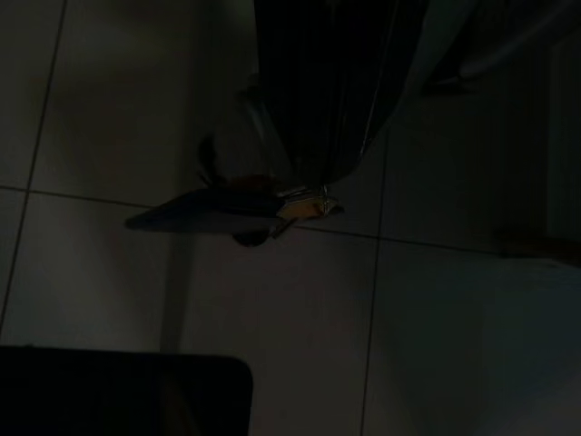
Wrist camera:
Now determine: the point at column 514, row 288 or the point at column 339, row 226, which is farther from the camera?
The point at column 514, row 288
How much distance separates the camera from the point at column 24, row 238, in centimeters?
57.9 centimetres
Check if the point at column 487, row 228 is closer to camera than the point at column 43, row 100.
No
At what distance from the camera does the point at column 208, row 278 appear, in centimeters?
63.1 centimetres
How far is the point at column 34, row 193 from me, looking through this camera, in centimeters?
58.5 centimetres
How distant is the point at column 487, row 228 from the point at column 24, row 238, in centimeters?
88.8 centimetres
